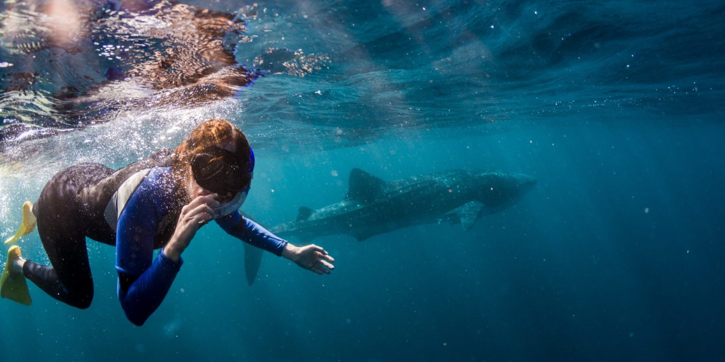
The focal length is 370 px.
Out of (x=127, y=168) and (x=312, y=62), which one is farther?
(x=312, y=62)

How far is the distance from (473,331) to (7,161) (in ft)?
77.7

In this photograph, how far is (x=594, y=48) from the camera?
1146 centimetres

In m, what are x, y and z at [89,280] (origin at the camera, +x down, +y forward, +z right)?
(1.05, 3.93, -2.89)

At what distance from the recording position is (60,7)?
190 inches

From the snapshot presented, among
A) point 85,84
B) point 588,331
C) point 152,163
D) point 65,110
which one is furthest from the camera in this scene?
point 588,331

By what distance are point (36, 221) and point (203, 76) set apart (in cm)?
520

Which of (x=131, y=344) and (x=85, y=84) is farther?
(x=131, y=344)

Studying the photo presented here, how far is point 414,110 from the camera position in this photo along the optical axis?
793 inches

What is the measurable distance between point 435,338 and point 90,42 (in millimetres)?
17904

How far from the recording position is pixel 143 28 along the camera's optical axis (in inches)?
234

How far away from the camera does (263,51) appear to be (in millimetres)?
7995

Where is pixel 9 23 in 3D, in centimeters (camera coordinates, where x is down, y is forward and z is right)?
(-212, 500, -475)

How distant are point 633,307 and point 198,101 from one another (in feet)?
85.7

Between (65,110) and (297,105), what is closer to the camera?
(65,110)

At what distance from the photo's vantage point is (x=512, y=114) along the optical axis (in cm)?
2566

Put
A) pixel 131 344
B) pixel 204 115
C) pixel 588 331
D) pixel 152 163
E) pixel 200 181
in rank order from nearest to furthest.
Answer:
pixel 200 181 → pixel 152 163 → pixel 204 115 → pixel 588 331 → pixel 131 344

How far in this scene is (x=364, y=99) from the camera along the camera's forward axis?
51.1 feet

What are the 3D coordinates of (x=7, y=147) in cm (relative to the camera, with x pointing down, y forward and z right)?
(-124, 1368, -1305)

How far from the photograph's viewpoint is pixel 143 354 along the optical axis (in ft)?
78.3

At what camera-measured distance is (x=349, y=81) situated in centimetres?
1213

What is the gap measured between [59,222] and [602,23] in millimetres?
11592

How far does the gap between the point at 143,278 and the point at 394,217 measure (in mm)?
12910
